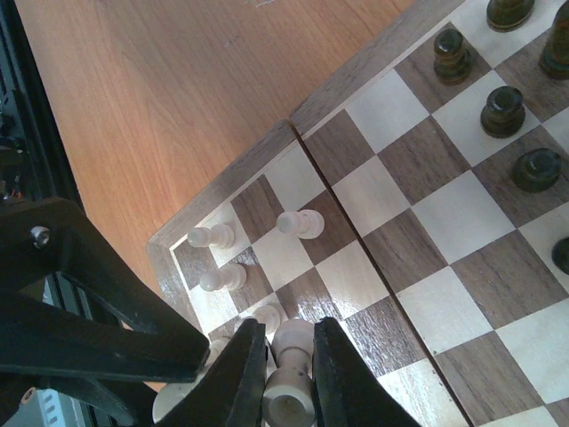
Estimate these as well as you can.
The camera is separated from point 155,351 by 9.2 cm.
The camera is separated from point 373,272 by 16.8 cm.
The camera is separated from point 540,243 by 13.6 cm.
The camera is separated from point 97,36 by 34.2 cm.
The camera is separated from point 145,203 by 29.5 cm.
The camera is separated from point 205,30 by 26.8 cm.
